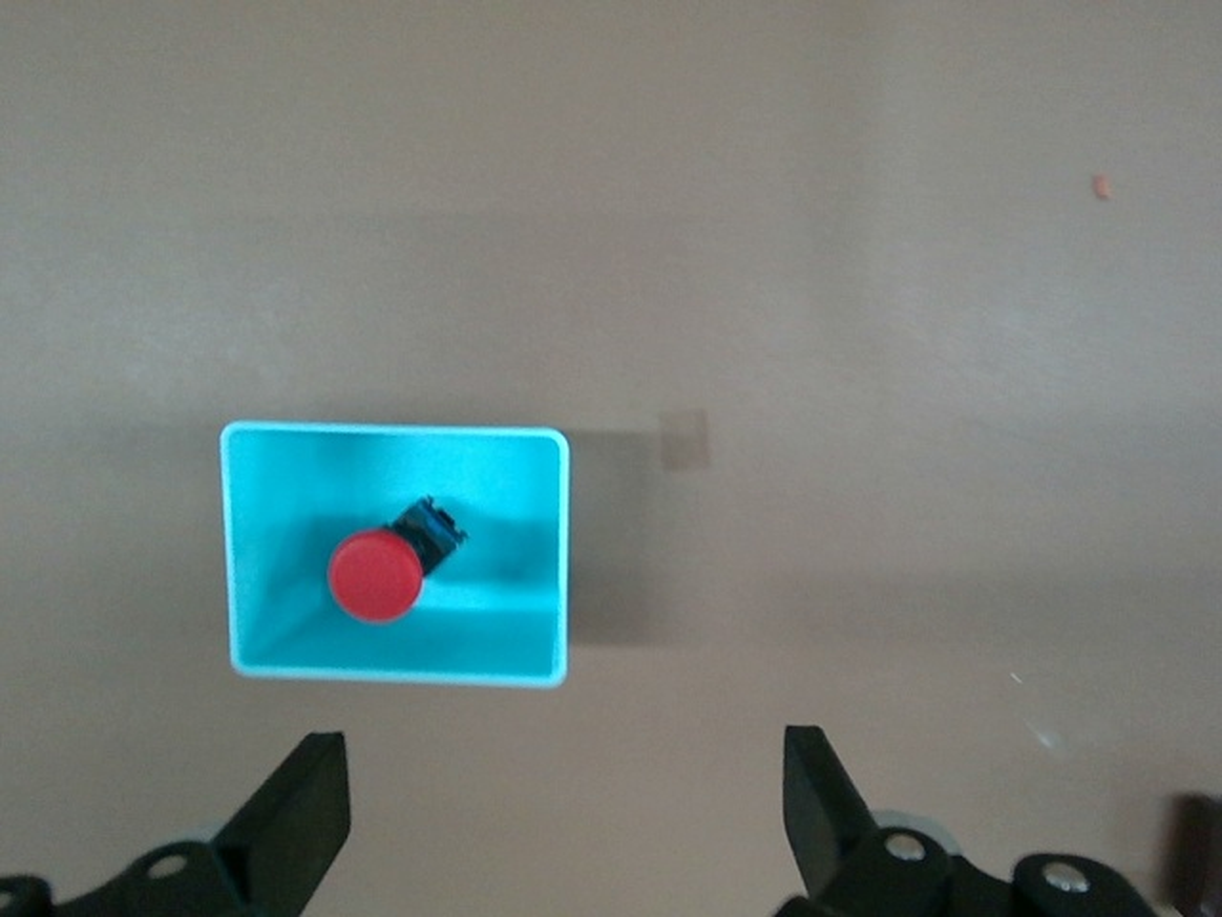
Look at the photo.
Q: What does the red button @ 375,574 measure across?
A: It measures about 3.7 centimetres.
